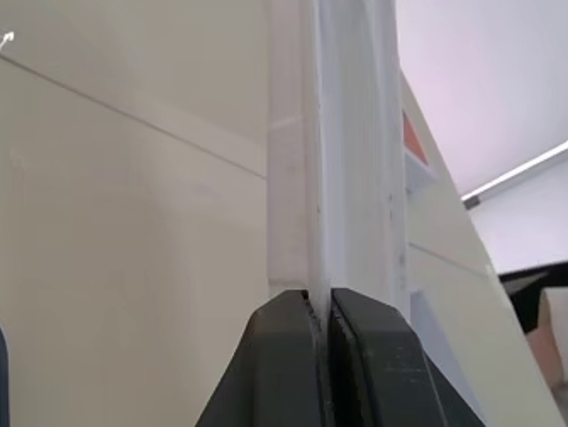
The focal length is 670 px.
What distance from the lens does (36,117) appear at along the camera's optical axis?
0.736 ft

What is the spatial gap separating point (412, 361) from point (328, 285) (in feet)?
0.072

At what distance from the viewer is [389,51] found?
193 millimetres

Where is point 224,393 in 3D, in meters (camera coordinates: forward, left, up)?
(0.070, 0.006, -0.019)

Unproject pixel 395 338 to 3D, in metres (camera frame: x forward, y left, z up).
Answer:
(0.077, -0.013, -0.014)

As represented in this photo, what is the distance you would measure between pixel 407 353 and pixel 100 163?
18.9 cm

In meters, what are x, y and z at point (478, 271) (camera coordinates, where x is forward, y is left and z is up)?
(0.798, -0.230, -0.070)

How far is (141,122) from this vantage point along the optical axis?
28.2 cm

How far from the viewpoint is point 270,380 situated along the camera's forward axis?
2.73 inches

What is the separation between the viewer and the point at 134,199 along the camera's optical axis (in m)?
0.248

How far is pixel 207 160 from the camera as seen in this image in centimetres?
31.5

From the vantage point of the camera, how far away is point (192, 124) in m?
0.321

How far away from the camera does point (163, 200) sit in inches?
10.43

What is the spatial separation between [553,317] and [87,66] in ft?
2.916

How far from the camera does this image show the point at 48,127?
22.7 cm
